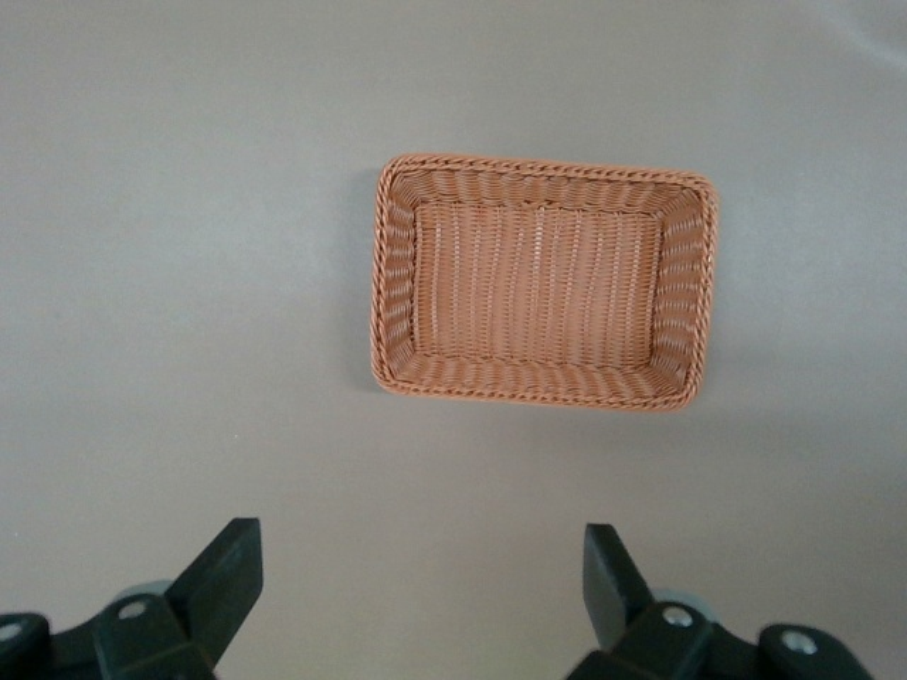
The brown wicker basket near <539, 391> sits 17.0 in from the gripper's fingertips.
